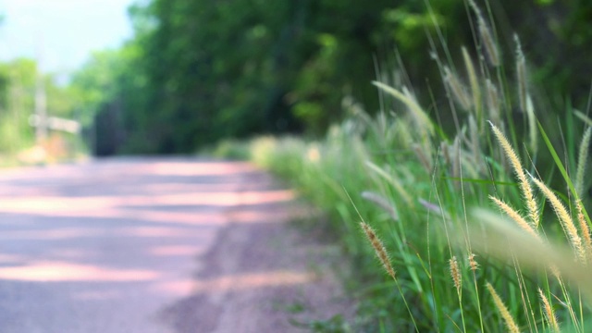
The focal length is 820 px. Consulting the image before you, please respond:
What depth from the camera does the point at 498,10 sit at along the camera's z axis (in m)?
8.76

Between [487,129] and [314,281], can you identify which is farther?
[314,281]

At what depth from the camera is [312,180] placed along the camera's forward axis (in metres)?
9.19

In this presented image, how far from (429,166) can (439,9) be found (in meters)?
7.36

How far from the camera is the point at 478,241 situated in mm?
2629

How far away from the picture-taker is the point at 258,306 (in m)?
4.62

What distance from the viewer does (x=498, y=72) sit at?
289 cm

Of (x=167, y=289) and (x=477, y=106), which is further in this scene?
(x=167, y=289)

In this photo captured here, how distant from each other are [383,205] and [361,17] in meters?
11.5

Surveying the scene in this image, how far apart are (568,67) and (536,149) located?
4716 mm

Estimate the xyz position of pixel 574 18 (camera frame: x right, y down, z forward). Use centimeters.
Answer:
(225, -120, 659)

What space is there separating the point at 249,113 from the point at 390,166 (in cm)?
2966

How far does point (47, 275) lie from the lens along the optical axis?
529 cm

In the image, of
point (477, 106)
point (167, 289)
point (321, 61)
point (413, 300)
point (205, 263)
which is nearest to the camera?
point (477, 106)

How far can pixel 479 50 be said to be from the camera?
2.85 m

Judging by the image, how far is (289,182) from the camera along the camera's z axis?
14.9m

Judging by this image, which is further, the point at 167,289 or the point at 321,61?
the point at 321,61

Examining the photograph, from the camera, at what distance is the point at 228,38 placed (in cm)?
2639

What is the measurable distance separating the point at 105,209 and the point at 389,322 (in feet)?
21.8

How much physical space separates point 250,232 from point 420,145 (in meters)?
5.36

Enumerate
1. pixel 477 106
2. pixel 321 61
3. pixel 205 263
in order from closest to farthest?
pixel 477 106 → pixel 205 263 → pixel 321 61

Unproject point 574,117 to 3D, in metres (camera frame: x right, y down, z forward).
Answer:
(2.21, -0.38, 6.46)

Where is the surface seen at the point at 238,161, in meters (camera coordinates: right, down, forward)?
(-2.33, -0.21, 32.97)
